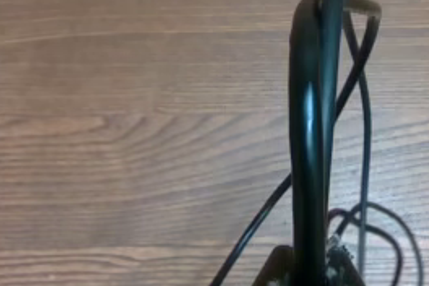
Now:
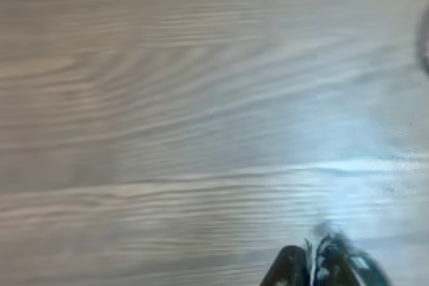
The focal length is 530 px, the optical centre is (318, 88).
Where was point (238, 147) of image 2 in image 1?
[254, 215]
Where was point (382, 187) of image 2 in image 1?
[395, 264]
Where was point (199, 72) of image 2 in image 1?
[221, 139]
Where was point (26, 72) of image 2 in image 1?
[57, 130]
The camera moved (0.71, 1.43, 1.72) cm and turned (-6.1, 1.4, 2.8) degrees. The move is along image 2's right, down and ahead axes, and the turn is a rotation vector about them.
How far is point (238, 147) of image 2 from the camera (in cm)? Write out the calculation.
Same point in image 1: (254, 215)
Lens distortion: small
Corrected for the turn = (254, 215) rotated by (6.1, -1.4, -2.8) degrees = (247, 160)
Disparity in y = 160 - 147 = 13 px
Pixels from centre = 160 - 88 = 72 px
Depth = (focal length × move down - pixels from centre × move ahead) / disparity = (530 × 1.43 - 72 × 1.72) / 13 = (757.9 - 123.84) / 13 = 634.06 / 13 = 48.8 cm
